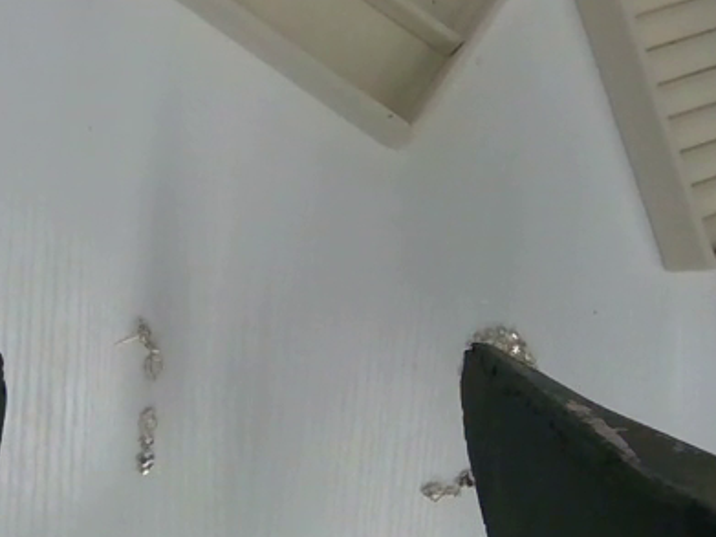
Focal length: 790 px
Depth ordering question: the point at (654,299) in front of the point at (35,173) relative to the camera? No.
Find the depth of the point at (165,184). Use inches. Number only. 12.7
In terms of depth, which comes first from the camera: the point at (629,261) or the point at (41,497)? point at (41,497)
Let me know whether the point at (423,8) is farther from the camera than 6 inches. Yes.
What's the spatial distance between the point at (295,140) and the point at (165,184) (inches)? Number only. 2.3
